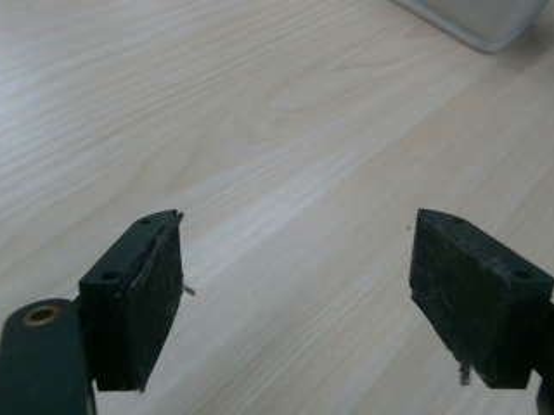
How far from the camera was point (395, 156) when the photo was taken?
0.778 feet

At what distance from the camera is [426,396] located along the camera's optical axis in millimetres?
161

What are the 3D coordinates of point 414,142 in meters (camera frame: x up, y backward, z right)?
(0.042, -0.246, 0.089)

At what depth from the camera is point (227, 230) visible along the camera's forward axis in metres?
0.189

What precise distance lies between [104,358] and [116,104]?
0.189 meters

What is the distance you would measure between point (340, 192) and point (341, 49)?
136 mm

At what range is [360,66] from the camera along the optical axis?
0.922ft

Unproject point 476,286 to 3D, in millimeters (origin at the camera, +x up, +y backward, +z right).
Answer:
(-16, -76, 40)

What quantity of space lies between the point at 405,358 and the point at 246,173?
0.400 ft

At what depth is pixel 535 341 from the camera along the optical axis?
2.78 inches

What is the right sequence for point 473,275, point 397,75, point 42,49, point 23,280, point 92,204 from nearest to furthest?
point 473,275 < point 23,280 < point 92,204 < point 42,49 < point 397,75

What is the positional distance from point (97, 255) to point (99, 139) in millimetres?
72

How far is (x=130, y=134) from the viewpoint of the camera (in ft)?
0.699

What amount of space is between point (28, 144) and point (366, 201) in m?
0.187

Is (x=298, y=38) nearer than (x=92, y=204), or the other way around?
(x=92, y=204)

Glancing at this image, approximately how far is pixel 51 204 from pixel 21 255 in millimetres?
28

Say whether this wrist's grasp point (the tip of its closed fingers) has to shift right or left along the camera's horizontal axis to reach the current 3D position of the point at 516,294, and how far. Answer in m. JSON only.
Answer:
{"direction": "right", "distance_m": 0.036}

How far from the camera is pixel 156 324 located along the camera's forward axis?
8.1 cm

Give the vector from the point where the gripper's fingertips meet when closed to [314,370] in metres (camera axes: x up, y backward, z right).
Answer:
(-0.062, -0.046, 0.009)

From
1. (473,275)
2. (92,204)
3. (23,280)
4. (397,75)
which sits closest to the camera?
(473,275)

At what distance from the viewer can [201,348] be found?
157 millimetres

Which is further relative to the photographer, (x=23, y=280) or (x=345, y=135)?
(x=345, y=135)

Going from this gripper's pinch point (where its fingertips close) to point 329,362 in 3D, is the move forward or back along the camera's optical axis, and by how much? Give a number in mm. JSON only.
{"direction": "forward", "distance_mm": 49}

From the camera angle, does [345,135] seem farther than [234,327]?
Yes

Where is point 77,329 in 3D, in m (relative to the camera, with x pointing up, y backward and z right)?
(-0.021, -0.062, -0.034)

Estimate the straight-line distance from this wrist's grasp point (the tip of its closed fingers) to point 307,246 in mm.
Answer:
80

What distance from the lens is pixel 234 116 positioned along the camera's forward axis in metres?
0.233
